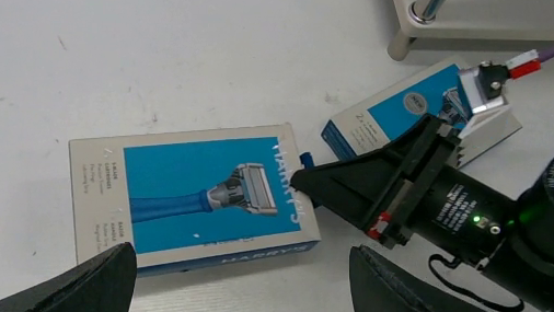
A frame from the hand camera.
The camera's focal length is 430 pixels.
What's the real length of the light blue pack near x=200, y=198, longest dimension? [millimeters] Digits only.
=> 180
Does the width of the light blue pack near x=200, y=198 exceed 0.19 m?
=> no
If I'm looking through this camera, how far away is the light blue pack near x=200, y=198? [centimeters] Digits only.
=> 35.0
